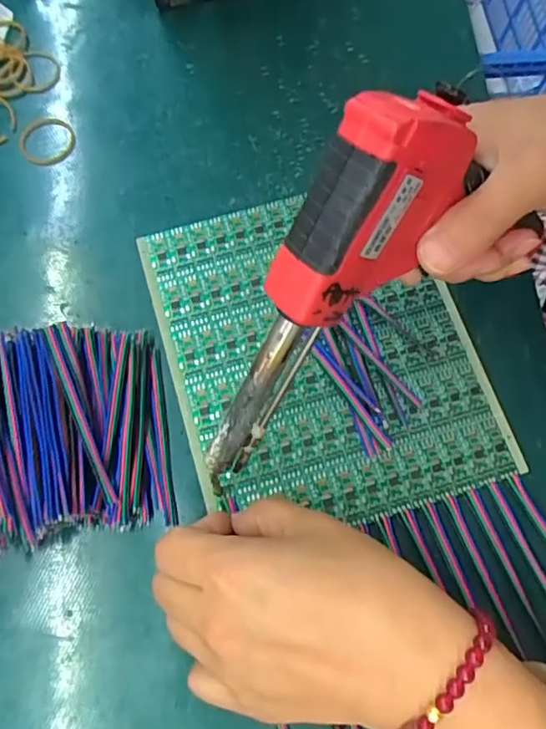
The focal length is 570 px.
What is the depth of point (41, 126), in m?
0.352
